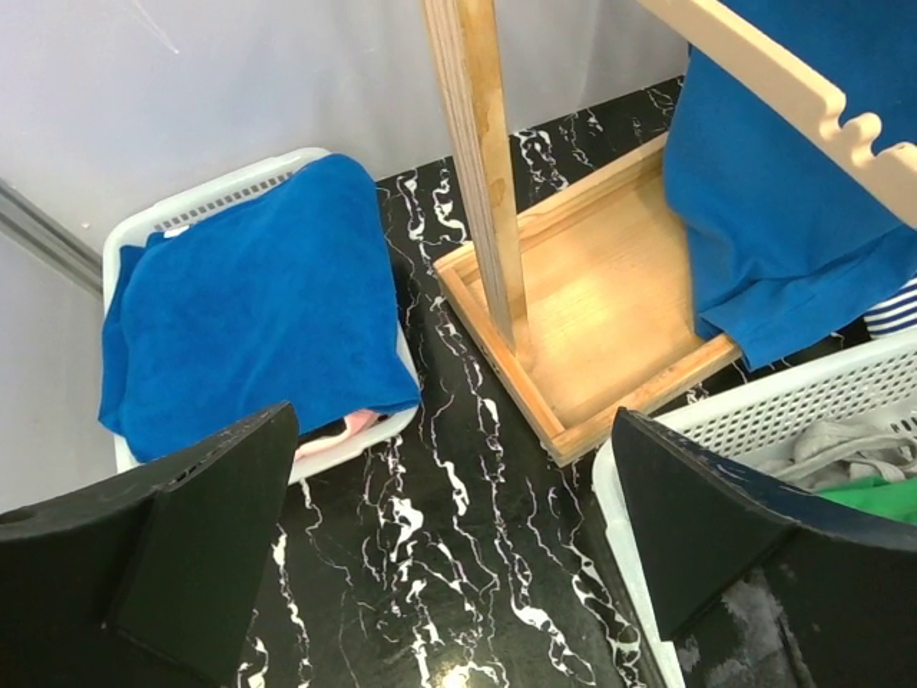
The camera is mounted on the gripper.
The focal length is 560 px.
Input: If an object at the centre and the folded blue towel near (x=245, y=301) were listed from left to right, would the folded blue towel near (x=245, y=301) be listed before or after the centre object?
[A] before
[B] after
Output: A
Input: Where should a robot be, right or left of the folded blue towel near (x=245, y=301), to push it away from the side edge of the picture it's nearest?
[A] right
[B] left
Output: B
